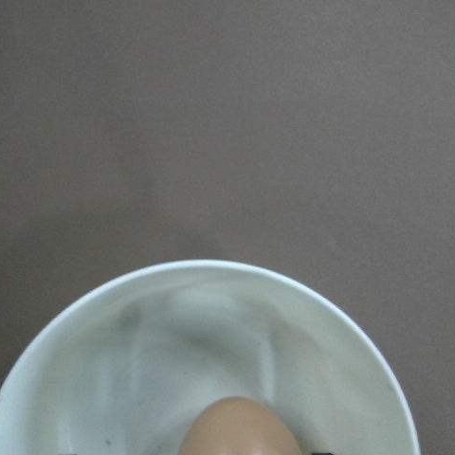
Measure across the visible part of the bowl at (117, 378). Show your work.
Real span: about 10.9 cm
Edges: (20, 357), (382, 357)
Span in pixels = 382 - 20 = 362 px
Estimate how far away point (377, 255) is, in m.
0.173
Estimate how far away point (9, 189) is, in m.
0.166
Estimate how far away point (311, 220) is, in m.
0.172
